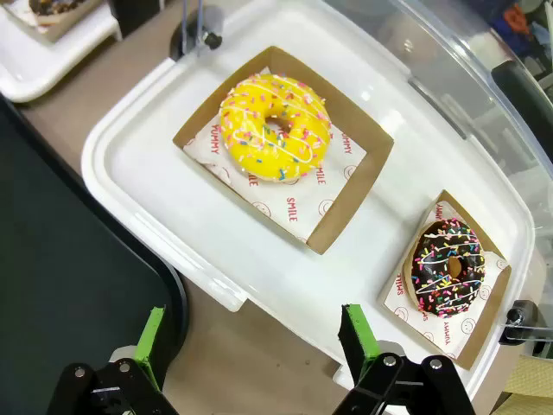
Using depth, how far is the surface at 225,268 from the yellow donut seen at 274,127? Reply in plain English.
The yellow donut seen at 274,127 lies at a distance from the surface at 225,268 of about 11.5 cm.

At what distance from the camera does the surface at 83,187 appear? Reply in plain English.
Seen from the camera, the surface at 83,187 lies at a depth of 21.7 cm.

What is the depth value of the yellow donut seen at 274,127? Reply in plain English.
Judging by eye, the yellow donut seen at 274,127 is 24.0 cm from the camera.

